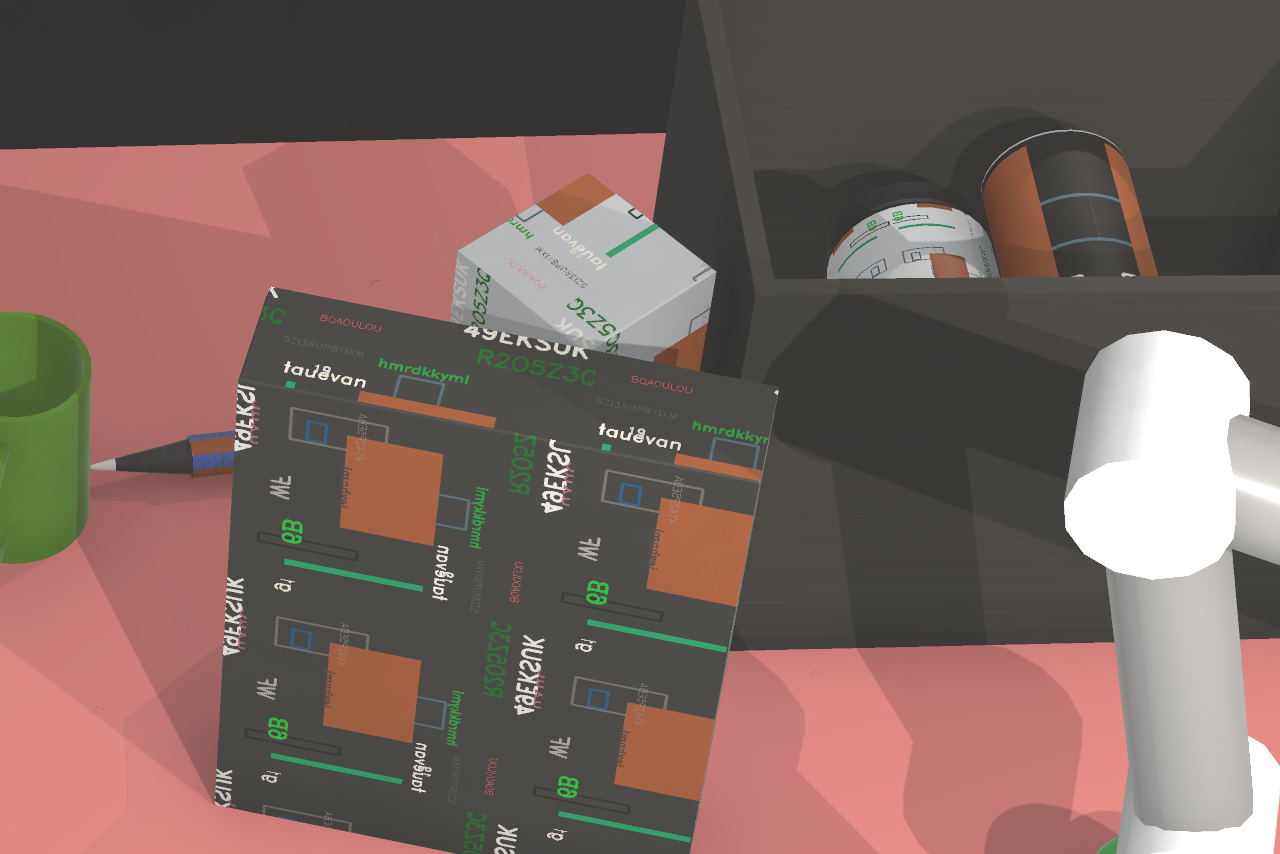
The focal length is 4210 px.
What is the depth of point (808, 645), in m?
1.838
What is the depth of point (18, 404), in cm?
184.1
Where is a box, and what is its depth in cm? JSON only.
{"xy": [479, 582], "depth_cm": 161.9}
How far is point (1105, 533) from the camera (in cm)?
138.9
